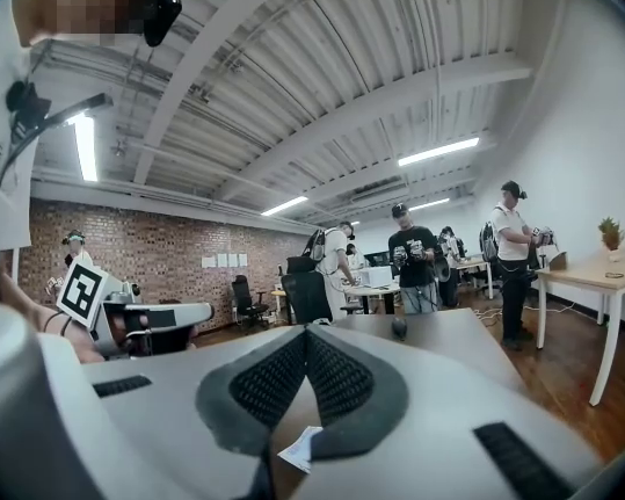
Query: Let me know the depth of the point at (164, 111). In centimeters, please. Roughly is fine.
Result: 102
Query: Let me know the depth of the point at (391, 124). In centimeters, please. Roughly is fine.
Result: 211
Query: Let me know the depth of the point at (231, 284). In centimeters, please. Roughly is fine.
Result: 374
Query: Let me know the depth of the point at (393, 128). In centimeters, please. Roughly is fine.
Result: 218
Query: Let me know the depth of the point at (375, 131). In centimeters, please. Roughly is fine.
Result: 226
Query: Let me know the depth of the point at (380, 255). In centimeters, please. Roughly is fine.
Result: 589
